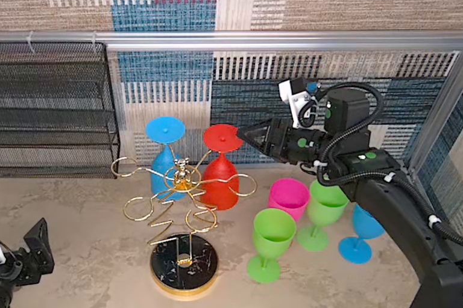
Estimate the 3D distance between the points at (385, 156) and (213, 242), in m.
0.48
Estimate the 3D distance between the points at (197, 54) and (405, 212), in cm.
60.7
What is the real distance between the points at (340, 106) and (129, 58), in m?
0.52
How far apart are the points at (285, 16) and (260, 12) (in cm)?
5.3
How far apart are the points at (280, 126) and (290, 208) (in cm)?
22.0
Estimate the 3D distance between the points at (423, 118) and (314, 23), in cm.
41.9
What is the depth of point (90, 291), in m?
1.00
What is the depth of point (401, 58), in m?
1.03
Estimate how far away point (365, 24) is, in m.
0.97
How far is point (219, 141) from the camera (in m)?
0.86
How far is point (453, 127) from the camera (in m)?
1.09
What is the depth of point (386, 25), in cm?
96.7
